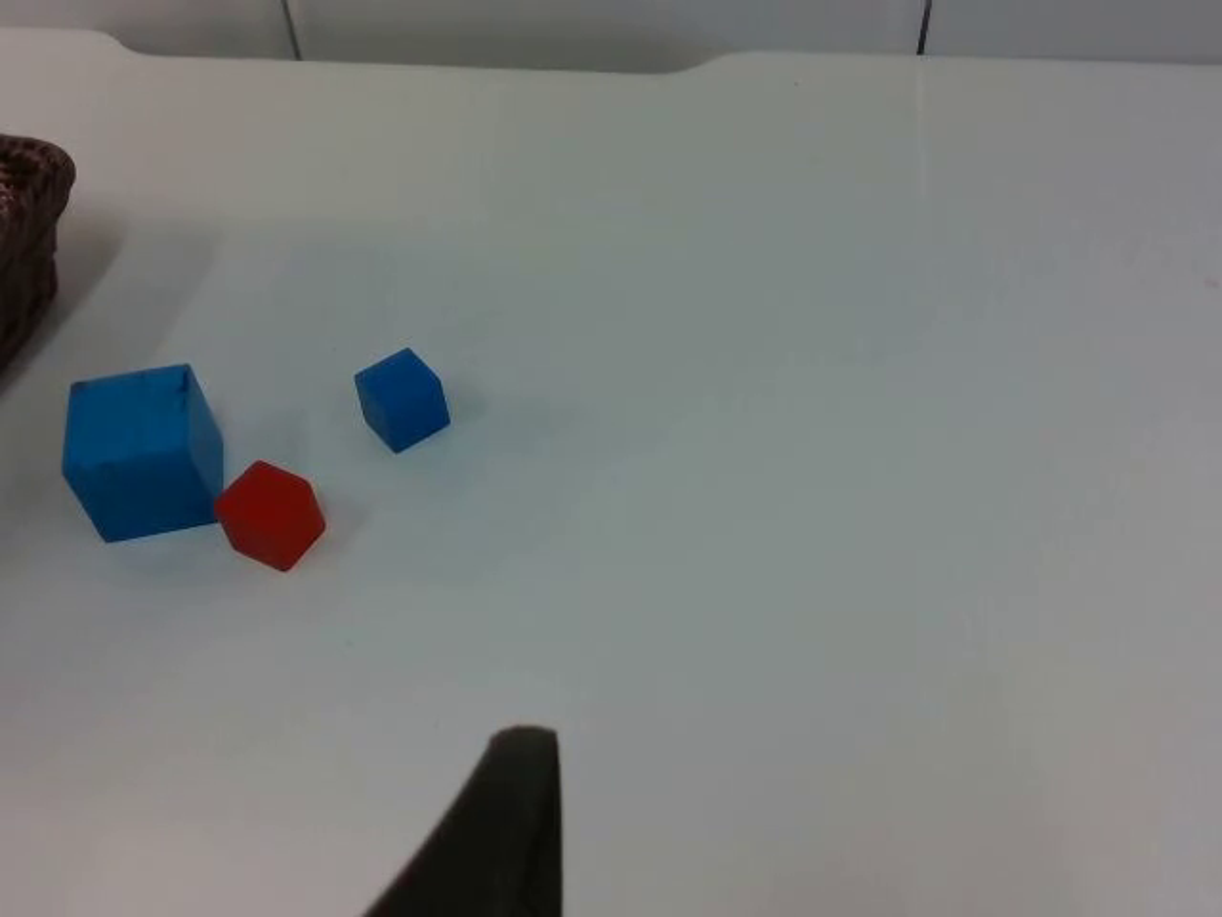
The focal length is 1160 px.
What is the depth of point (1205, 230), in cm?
60.0
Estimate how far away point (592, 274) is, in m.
0.60
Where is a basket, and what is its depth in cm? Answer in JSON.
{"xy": [35, 170], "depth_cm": 53.9}
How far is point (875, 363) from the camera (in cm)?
54.9
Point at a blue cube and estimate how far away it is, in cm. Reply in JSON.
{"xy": [142, 438], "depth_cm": 46.7}
